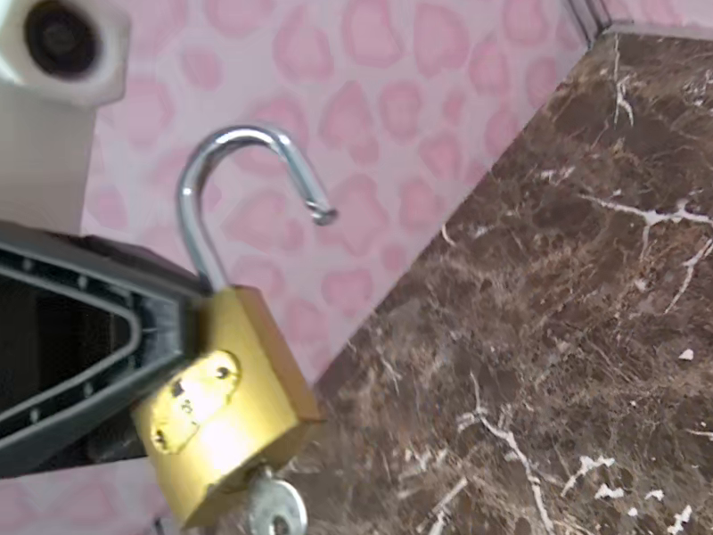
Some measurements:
1. For this image, determine the depth of the brass padlock at (x=225, y=419).
(1) 0.161 m
(2) 0.270 m
(1) 0.161 m
2. In this picture, how far from the camera is the surface at (x=171, y=501)?
(1) 0.525 m
(2) 0.171 m
(3) 0.299 m
(2) 0.171 m
3. distance camera the surface at (x=155, y=64)
(1) 0.461 m
(2) 0.227 m
(3) 0.656 m
(4) 0.324 m
(3) 0.656 m
4. Quick sanity check: the surface at (x=154, y=387) more than 0.25 m out from the camera?
(1) Yes
(2) No
(2) No
